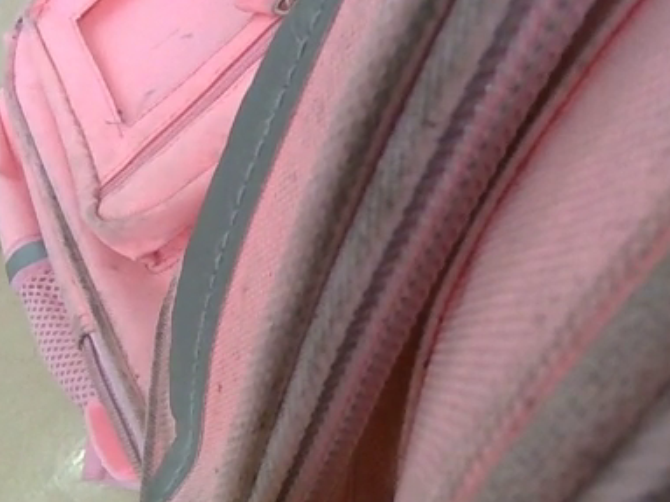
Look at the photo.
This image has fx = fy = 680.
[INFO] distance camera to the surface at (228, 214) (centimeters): 9.0
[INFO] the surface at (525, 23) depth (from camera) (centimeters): 5.6
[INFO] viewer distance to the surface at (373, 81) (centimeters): 6.3
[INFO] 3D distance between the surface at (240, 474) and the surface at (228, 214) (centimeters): 3.3
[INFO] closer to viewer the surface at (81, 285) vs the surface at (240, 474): surface at (240, 474)
